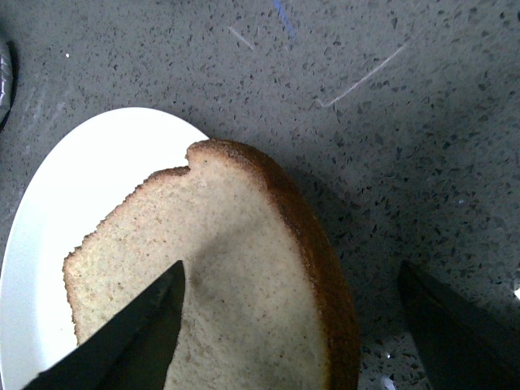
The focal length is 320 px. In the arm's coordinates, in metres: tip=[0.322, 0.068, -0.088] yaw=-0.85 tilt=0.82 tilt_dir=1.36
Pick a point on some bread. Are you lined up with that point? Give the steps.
Bread: at (236, 277)
Spot straight below the gripper: (285, 271)
Error right in the image ≈ -0.008 m
Error up in the image ≈ -0.002 m
Image right, in the arm's axes = (cos(yaw), sin(yaw)) = (cos(-0.85), sin(-0.85)) = (0.660, -0.751)
Image up, in the arm's axes = (-sin(yaw), cos(yaw)) = (0.751, 0.660)
Move = error right × image right + error up × image up = -0.008 × (0.660, -0.751) + (-0.002) × (0.751, 0.660) = (-0.007, 0.005) m
New position = tip + move = (0.322, 0.068) + (-0.007, 0.005) = (0.315, 0.073) m
Length of the move = √((-0.007)² + 0.005²) = 0.009 m
Lined up (within 0.02 m)? 0.009 < 0.02, so yes
